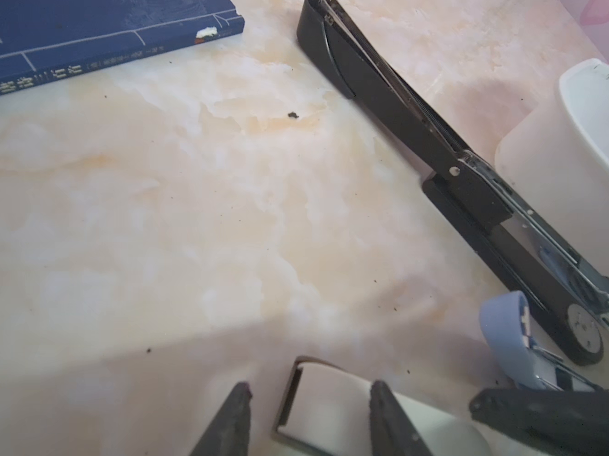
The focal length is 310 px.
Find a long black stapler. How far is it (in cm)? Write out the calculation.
Pixel: (575, 301)
Edges: (299, 22), (599, 327)
Size in the image = √((599 − 299)² + (327 − 22)²) = 428 px
True size ≈ 26.9 cm
Depth = focal length × true size ÷ size in the image = 310 × 26.9 ÷ 428 = 19.5 cm
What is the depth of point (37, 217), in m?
0.12
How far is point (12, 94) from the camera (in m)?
0.13
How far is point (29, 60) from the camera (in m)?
0.13
